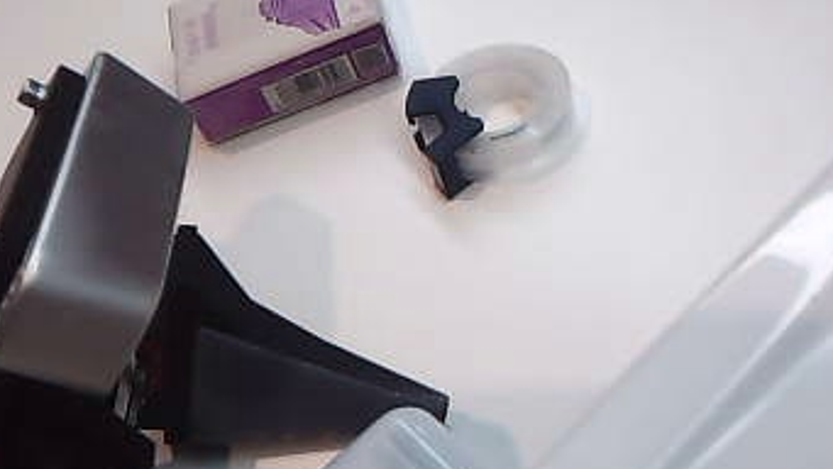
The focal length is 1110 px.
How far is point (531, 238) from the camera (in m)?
0.33
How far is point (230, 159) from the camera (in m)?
0.39
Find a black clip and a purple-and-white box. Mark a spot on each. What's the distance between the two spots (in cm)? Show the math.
Black clip: pixel (431, 103), depth ≈ 34.8 cm
Purple-and-white box: pixel (289, 37), depth ≈ 37.3 cm
Offset across the image ≈ 5.4 cm
Depth offset = 37.3 - 34.8 = 2.5 cm
Total distance = sqrt(offset across the image^2 + depth offset^2) = sqrt(5.4^2 + 2.5^2) = 6.0 cm
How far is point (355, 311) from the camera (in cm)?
33.5
